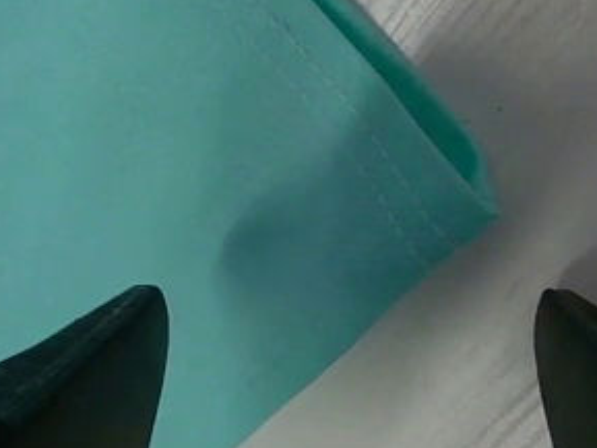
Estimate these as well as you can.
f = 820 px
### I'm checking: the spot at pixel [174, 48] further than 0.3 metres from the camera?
no

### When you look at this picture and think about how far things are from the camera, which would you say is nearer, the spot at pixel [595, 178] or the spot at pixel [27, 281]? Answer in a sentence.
In the depth comparison of the spot at pixel [595, 178] and the spot at pixel [27, 281], the closer one is the spot at pixel [595, 178].

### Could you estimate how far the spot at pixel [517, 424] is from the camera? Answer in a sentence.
Measured from the camera, the spot at pixel [517, 424] is 0.16 metres away.

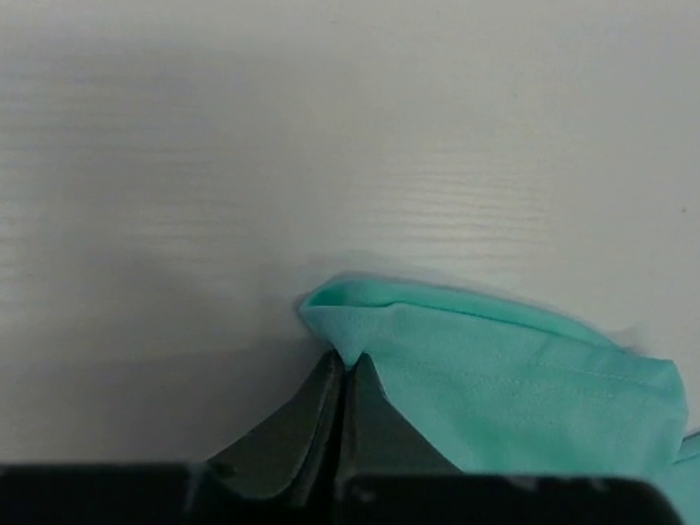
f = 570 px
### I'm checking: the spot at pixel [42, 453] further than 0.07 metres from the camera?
yes

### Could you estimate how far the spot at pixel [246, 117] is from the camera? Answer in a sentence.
Measured from the camera, the spot at pixel [246, 117] is 0.14 metres away.

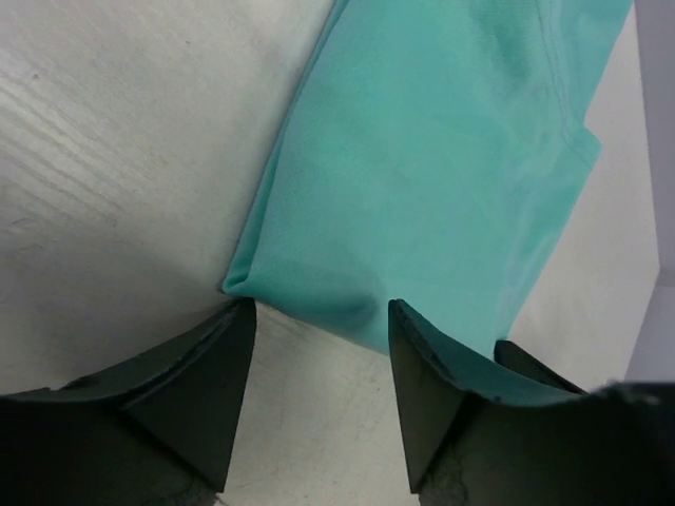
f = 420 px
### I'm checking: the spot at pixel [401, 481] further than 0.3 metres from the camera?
no

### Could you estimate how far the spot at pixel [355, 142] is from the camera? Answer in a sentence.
Measured from the camera, the spot at pixel [355, 142] is 0.17 metres away.

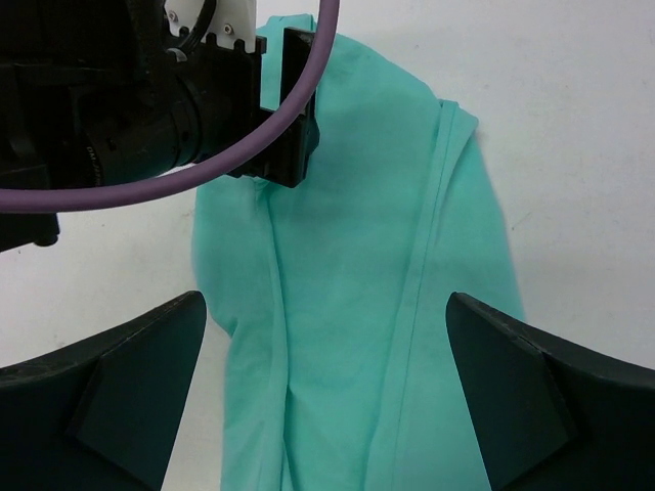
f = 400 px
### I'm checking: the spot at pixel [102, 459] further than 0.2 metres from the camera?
no

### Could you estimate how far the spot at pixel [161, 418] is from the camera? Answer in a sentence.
Measured from the camera, the spot at pixel [161, 418] is 0.11 metres away.

